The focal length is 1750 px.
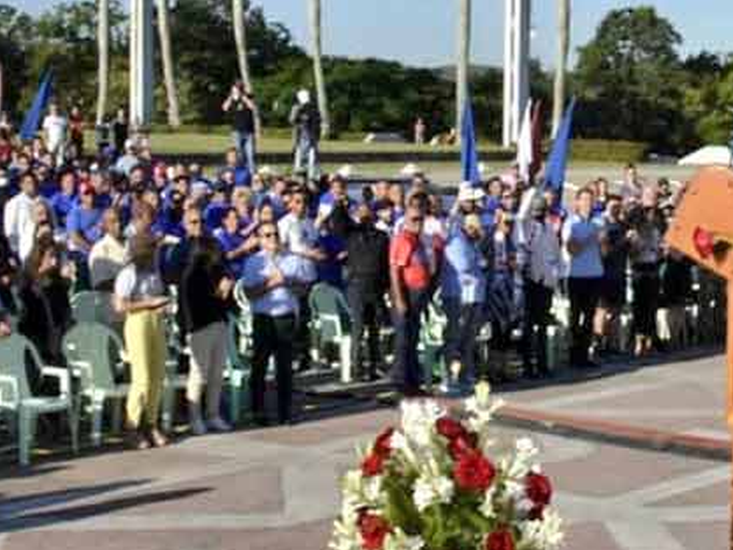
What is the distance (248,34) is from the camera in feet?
241

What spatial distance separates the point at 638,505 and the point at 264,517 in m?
2.30

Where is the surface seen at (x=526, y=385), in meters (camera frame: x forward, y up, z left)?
(16.38, -1.04, -1.50)

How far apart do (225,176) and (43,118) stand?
27.8 feet

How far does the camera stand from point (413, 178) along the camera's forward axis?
19.4m

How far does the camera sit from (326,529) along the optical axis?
9978 mm

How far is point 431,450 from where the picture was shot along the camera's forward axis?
3792 millimetres

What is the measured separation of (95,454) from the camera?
12537 mm

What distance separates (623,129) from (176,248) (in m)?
53.1

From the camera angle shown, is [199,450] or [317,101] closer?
[199,450]

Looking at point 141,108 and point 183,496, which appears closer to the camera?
point 183,496

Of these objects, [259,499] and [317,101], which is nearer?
[259,499]

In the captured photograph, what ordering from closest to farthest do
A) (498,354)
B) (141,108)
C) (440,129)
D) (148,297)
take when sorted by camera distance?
(148,297)
(498,354)
(141,108)
(440,129)

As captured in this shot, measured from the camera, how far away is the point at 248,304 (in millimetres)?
13825

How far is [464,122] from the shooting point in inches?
857

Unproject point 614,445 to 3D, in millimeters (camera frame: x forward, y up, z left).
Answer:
(12899, -1265, -1838)

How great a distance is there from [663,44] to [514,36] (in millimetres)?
32880

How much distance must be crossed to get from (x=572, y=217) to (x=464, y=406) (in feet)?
45.7

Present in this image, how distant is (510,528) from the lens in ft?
12.3

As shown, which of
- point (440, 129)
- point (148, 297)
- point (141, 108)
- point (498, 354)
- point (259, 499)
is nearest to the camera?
point (259, 499)

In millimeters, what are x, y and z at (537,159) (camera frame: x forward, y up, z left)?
(24441, 1622, -2386)

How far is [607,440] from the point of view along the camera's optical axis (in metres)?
13.1

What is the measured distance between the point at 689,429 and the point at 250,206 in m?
5.95
